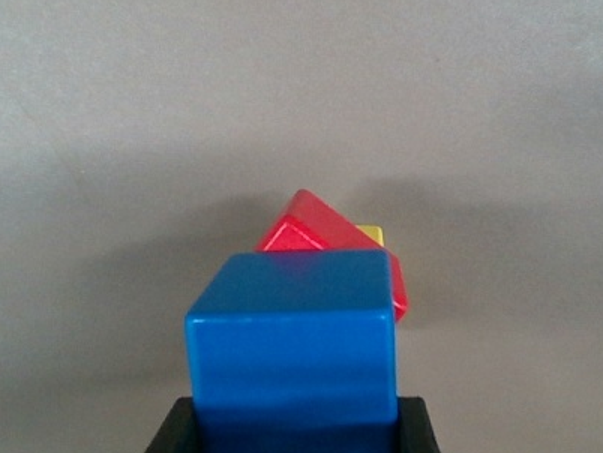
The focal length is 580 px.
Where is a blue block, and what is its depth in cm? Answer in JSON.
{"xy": [290, 330], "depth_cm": 14.1}
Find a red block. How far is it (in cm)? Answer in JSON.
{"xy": [309, 224], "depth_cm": 19.1}
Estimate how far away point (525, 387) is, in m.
0.30
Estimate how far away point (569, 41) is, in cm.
25.8
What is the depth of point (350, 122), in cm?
27.0
